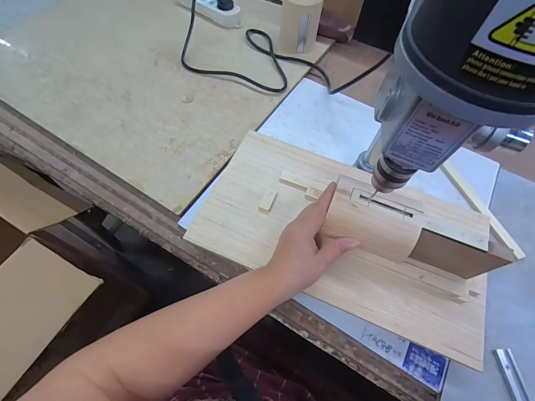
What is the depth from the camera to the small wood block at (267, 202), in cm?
40.5
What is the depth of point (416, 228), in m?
0.29
